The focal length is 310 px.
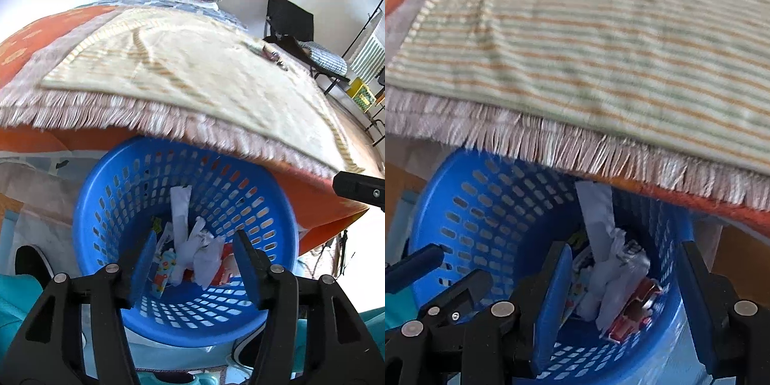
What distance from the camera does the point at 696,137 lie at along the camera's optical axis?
0.172 meters

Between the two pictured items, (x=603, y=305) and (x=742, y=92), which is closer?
(x=742, y=92)

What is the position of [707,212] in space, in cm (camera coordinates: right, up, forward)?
(7.5, -1.2, 17.1)

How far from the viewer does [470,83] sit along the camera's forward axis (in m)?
0.228

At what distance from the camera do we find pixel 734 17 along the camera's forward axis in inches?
7.33

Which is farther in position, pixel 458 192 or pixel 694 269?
pixel 458 192

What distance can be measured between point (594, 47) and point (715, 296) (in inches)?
7.41

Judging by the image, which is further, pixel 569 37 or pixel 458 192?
pixel 458 192

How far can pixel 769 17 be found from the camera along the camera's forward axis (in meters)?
0.180

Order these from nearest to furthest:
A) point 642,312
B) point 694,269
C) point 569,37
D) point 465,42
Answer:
point 694,269
point 569,37
point 465,42
point 642,312

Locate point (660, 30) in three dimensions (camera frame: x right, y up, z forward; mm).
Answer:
(57, 117, 199)

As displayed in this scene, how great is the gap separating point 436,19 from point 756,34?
30.8cm

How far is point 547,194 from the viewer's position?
421 mm

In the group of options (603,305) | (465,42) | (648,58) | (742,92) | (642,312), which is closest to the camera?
(742,92)

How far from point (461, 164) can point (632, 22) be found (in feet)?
0.686

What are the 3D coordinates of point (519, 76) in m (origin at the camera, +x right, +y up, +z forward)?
(-0.044, 0.083, 0.215)

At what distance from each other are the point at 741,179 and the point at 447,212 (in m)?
0.276

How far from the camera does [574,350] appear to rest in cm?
35.5

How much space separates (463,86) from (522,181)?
0.537ft

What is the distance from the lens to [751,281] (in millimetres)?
407

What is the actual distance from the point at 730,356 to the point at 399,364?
0.081 metres

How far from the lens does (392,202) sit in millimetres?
653

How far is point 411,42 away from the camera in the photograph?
0.279 metres
